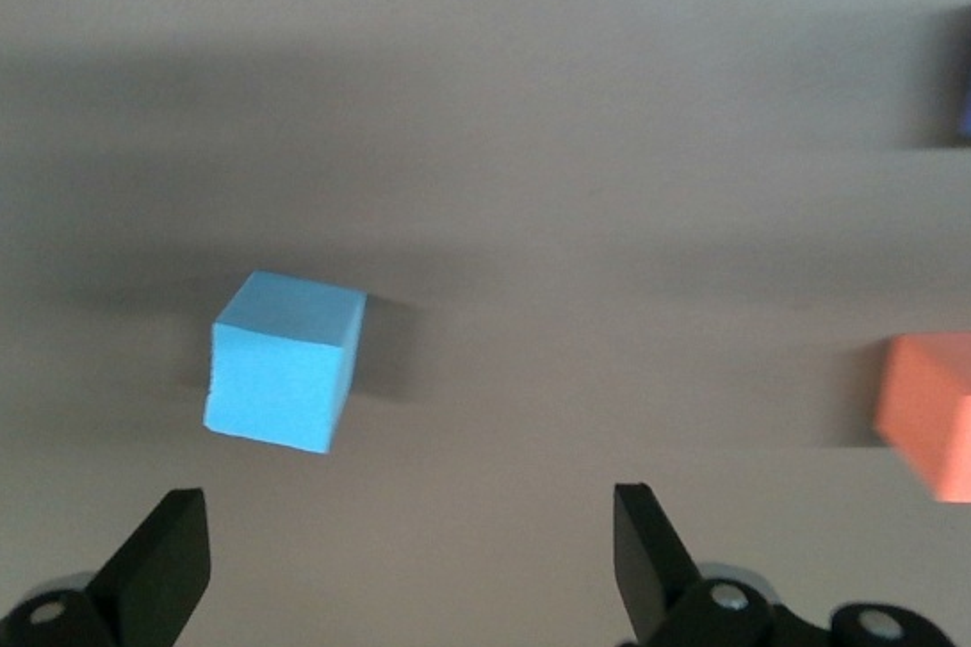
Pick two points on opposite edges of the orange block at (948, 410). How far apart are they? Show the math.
Actual span ~ 8.3 cm
Endpoints: (948, 334), (948, 499)
Span in the image = 499 - 334 = 165 px
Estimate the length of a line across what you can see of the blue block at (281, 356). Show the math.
Actual span ~ 8.4 cm
Endpoints: (264, 441), (297, 279)
Span in the image = sqrt((297 - 264)**2 + (441 - 279)**2) = 165 px
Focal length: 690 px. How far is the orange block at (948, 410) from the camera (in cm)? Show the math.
Depth = focal length * actual span / span in the image = 690 * 8.3 / 165 = 34.7 cm
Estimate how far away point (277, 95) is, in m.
0.337
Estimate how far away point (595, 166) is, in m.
0.341
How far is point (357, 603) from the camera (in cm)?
45.4
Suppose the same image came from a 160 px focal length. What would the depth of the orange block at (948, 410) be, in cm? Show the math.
Depth = focal length * actual span / span in the image = 160 * 8.3 / 165 = 8.0 cm
